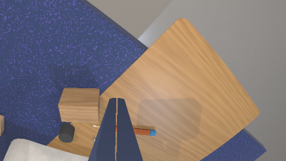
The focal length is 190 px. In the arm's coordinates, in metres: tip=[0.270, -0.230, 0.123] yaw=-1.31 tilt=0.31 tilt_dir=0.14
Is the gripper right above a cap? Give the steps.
Cap: pixel (66, 132)
Where the gripper would land: (114, 28)
Error right in the picture ≈ -0.074 m
Error up in the picture ≈ -0.164 m
Picture right, in the arm's axes = (cos(yaw), sin(yaw)) = (cos(-1.31), sin(-1.31)) = (0.258, -0.966)
Picture up, in the arm's axes = (-sin(yaw), cos(yaw)) = (0.966, 0.258)
Move = error right × picture right + error up × picture up = -0.074 × (0.258, -0.966) + (-0.164) × (0.966, 0.258) = (-0.178, 0.029) m
New position = tip + move = (0.270, -0.230) + (-0.178, 0.029) = (0.092, -0.201) m
Length of the move = √((-0.178)² + 0.029²) = 0.180 m
Lined up (within 0.02 m)? 0.180 ≥ 0.02, so no
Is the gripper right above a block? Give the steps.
Block: pixel (80, 105)
Where the gripper would land: (114, 28)
Error right in the picture ≈ -0.042 m
Error up in the picture ≈ -0.088 m
Picture right, in the arm's axes = (cos(yaw), sin(yaw)) = (cos(-1.31), sin(-1.31)) = (0.258, -0.966)
Picture up, in the arm's axes = (-sin(yaw), cos(yaw)) = (0.966, 0.258)
Move = error right × picture right + error up × picture up = -0.042 × (0.258, -0.966) + (-0.088) × (0.966, 0.258) = (-0.096, 0.018) m
New position = tip + move = (0.270, -0.230) + (-0.096, 0.018) = (0.174, -0.212) m
Length of the move = √((-0.096)² + 0.018²) = 0.098 m
Lined up (within 0.02 m)? 0.098 ≥ 0.02, so no
